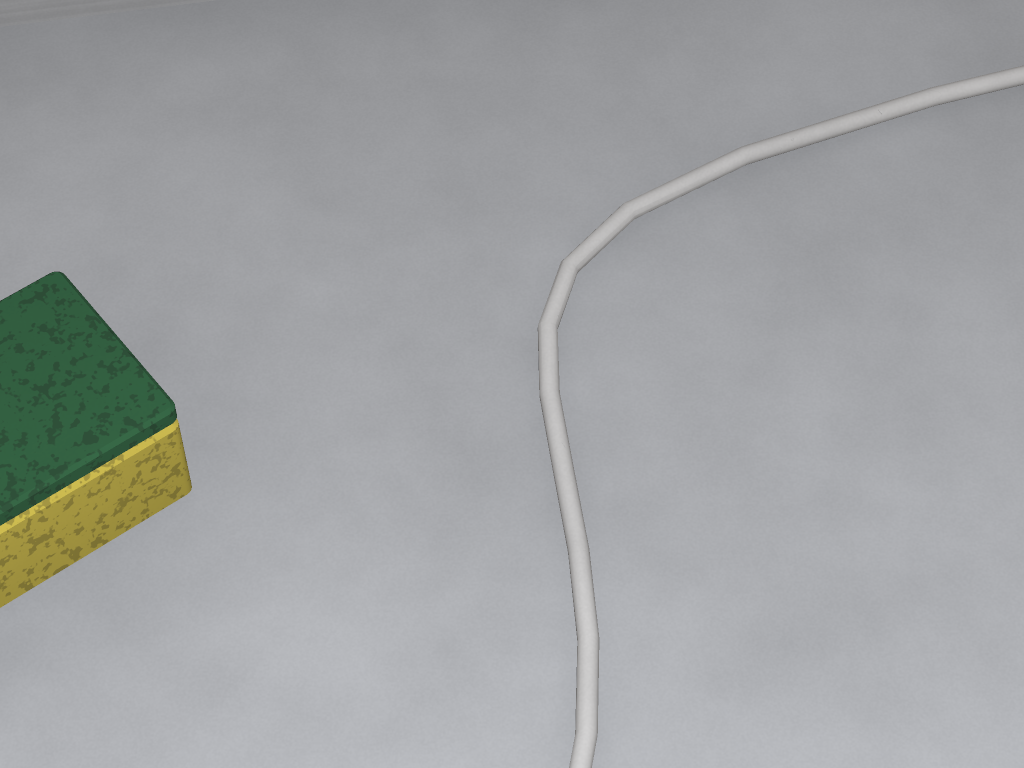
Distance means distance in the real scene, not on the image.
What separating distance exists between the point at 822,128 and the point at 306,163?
0.471ft

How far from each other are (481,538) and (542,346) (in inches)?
2.30

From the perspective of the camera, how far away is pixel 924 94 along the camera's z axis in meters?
0.695

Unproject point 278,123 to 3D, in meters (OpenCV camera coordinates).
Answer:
(-0.066, -0.073, 0.699)

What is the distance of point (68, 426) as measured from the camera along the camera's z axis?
0.591 metres

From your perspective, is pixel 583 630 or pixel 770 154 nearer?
pixel 583 630

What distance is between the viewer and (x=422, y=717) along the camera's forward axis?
58.5 cm

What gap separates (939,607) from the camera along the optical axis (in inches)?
23.64

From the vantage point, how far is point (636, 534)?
2.016 feet

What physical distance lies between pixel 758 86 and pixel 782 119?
0.046 feet

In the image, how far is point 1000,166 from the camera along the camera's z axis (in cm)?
68.5

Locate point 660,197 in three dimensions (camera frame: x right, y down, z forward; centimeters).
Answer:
(4.0, -5.1, 67.4)

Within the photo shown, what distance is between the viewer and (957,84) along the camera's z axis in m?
0.697

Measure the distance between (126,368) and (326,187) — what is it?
10.6 centimetres

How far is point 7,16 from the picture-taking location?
2.365 ft

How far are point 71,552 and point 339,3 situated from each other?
0.667 ft

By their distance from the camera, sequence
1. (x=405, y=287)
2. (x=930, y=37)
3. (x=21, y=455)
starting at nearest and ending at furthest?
1. (x=21, y=455)
2. (x=405, y=287)
3. (x=930, y=37)

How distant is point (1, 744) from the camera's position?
1.909ft

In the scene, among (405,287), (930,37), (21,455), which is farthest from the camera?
(930,37)

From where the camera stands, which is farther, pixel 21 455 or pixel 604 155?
pixel 604 155

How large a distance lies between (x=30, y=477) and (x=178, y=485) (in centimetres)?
4.5

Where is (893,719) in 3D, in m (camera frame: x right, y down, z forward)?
(0.090, 0.079, 0.582)
